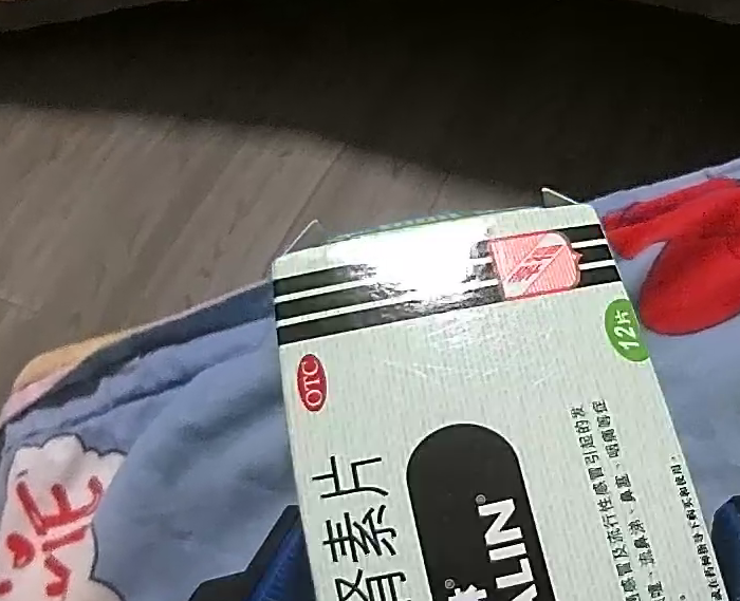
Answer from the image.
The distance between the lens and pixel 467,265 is 5 inches.
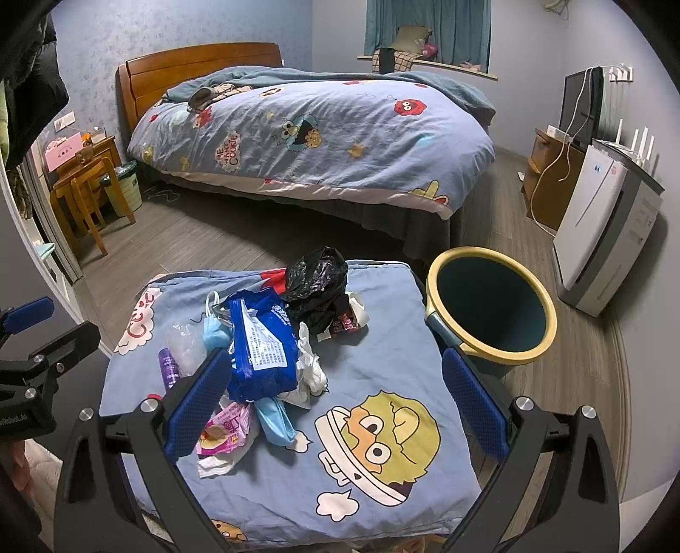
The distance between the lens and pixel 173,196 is 50 inches.
